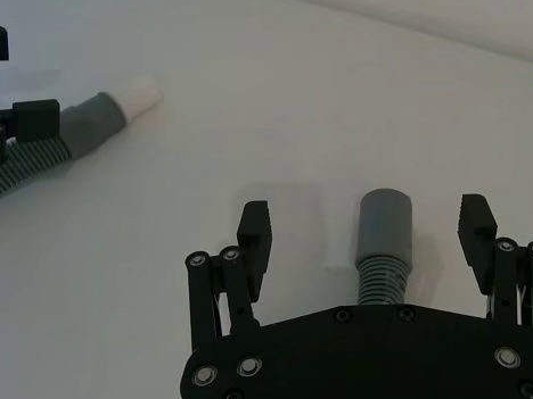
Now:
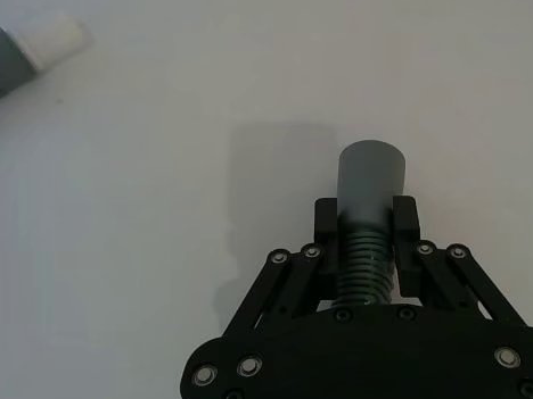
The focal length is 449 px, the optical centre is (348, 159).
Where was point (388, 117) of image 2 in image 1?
[410, 173]
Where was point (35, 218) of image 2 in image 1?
[135, 239]
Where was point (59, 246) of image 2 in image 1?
[153, 261]
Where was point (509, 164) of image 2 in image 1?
[506, 215]
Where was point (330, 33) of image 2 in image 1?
[363, 104]
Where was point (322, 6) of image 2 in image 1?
[357, 81]
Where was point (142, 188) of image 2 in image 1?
[217, 219]
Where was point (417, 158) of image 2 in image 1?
[433, 207]
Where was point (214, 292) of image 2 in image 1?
[273, 303]
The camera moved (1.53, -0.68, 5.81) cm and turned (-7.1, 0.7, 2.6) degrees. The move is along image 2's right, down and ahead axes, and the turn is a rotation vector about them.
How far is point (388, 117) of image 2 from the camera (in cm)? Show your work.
In image 1: (410, 173)
Lens distortion: small
Without the rotation = (410, 173) rotated by (7.1, -0.7, -2.6) degrees = (404, 115)
Disparity in x = 404 - 388 = 16 px
Pixels from centre = 404 - 348 = 56 px
Depth = (focal length * move right - pixels from centre * move ahead) / disparity = (449 * 1.53 - 56 * 5.81) / 16 = (686.97 - 325.36) / 16 = 361.61 / 16 = 22.6 cm
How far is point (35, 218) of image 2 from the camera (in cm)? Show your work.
In image 1: (135, 239)
Lens distortion: small
Without the rotation = (135, 239) rotated by (7.1, -0.7, -2.6) degrees = (134, 192)
Disparity in x = 134 - 35 = 99 px
Pixels from centre = 134 - 348 = -214 px
Depth = (focal length * move right - pixels from centre * move ahead) / disparity = (449 * 1.53 - (-214) * 5.81) / 99 = (686.97 - (-1243.34)) / 99 = 1930.31 / 99 = 19.5 cm
